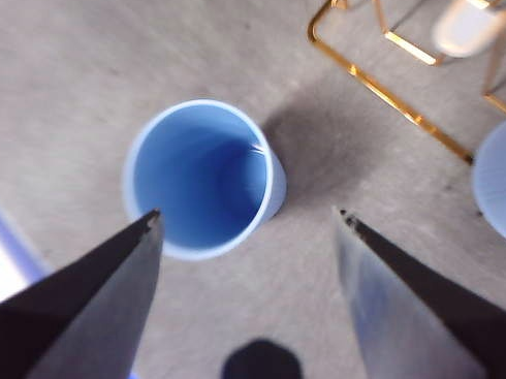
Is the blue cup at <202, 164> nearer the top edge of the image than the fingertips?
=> yes
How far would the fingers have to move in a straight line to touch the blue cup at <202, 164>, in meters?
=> roughly 0.194 m
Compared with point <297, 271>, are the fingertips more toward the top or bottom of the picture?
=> top
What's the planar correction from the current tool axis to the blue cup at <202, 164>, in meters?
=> 0.036 m to the left, 0.066 m down
